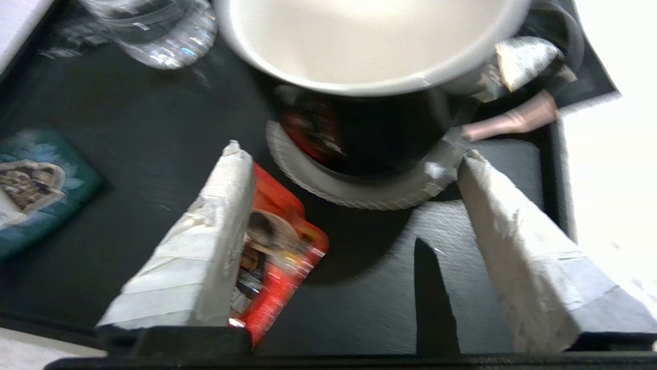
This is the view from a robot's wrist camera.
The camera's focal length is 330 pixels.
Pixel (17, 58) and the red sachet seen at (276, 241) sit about 24.7 centimeters from each other.
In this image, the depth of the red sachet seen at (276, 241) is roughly 16.2 centimeters.
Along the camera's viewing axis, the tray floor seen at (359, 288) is 15.6 centimeters out.
